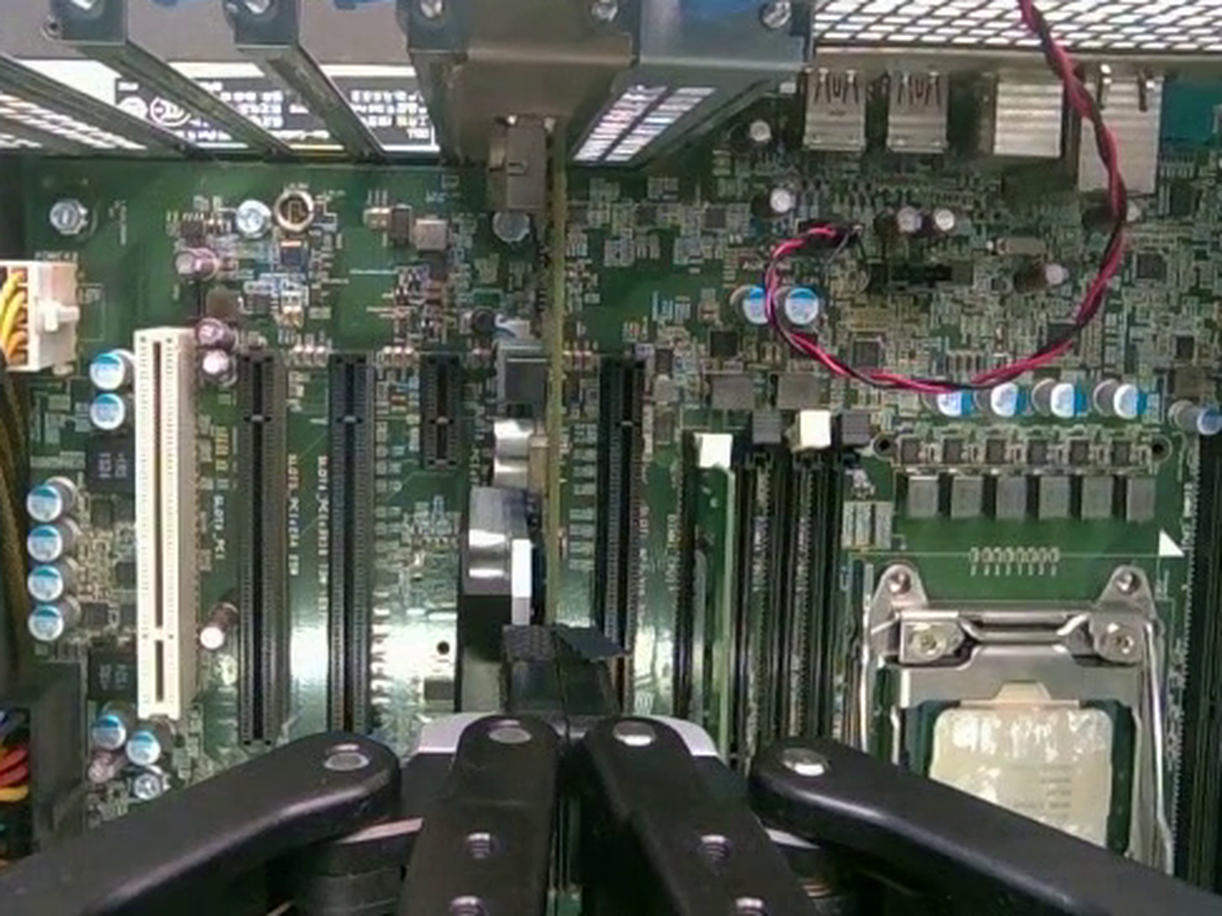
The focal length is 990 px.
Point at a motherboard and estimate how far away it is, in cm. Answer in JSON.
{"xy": [412, 382], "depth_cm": 22.7}
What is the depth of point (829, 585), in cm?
23.1
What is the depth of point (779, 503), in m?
0.229
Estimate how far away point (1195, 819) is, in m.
0.235
